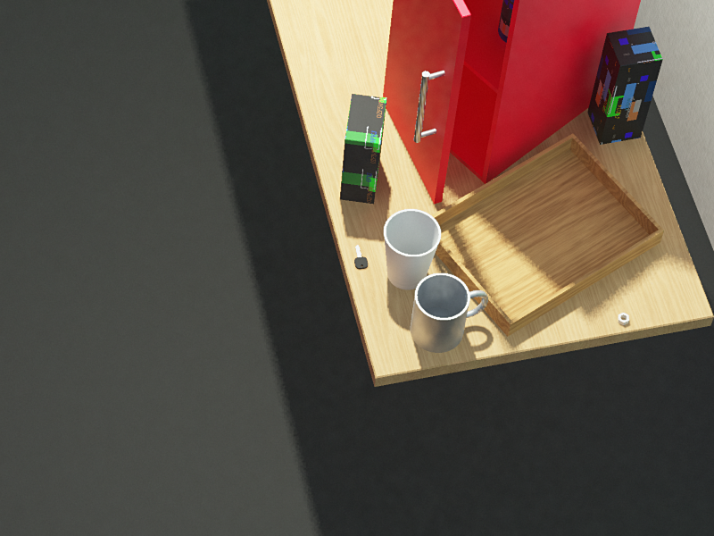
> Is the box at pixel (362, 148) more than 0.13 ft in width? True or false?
True.
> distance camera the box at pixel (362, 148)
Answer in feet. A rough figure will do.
The box at pixel (362, 148) is at a depth of 11 ft.
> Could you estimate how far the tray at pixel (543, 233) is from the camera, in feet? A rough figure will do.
From where the picture was taken, the tray at pixel (543, 233) is about 11 ft away.
